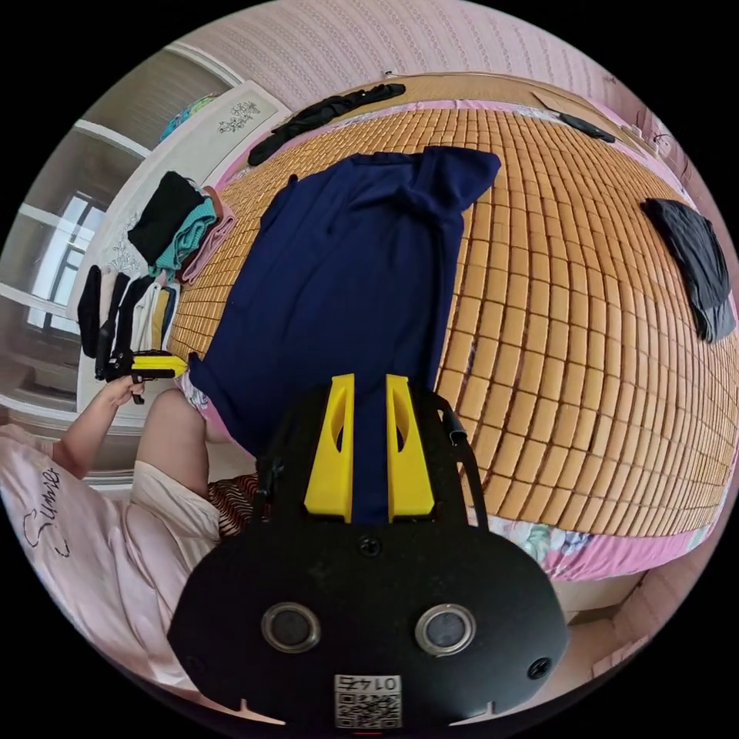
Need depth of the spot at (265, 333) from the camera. 30.7 cm
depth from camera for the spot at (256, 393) 29.7 cm
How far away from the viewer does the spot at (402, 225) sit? 24.7 cm
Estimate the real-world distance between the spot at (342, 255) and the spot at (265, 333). 16.4 cm
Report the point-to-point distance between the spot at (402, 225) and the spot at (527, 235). 16.3 cm
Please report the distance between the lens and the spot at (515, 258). 18.8 cm
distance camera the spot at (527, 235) 18.5 cm
